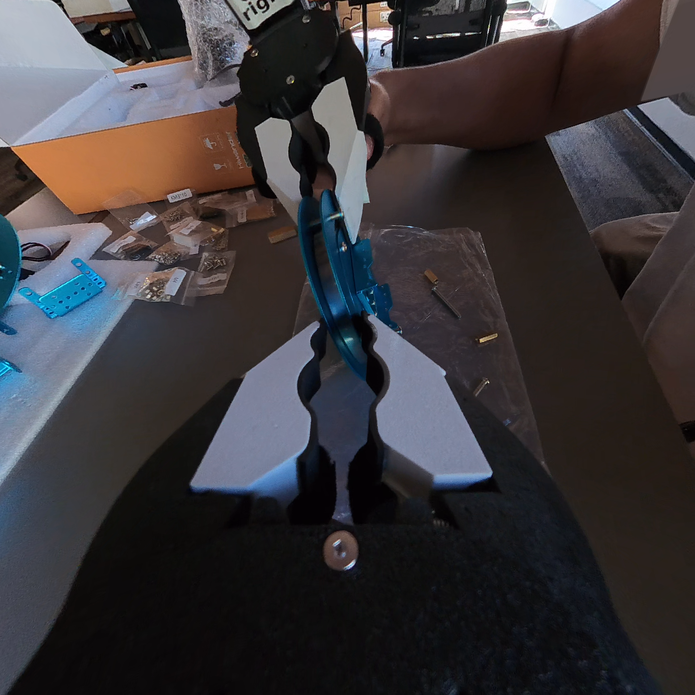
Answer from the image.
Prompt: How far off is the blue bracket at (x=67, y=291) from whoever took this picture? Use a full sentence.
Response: In camera coordinates, the blue bracket at (x=67, y=291) has a depth of 0.275 meters.

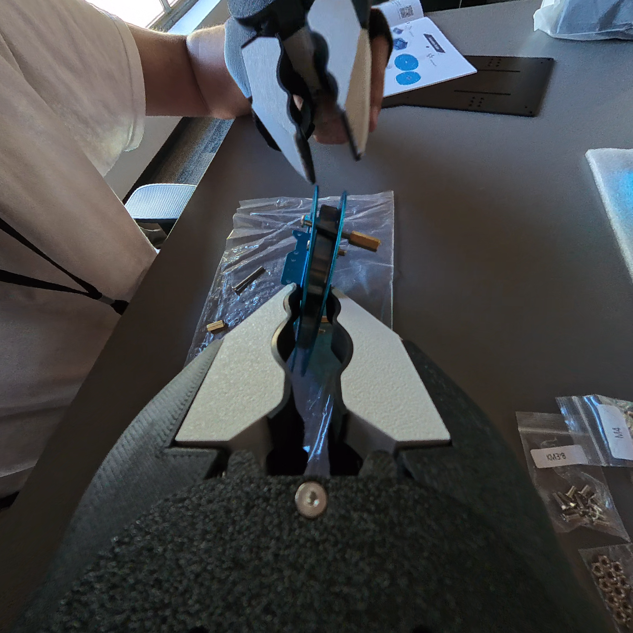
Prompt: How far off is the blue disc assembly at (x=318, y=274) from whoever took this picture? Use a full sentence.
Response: In camera coordinates, the blue disc assembly at (x=318, y=274) has a depth of 0.123 meters.

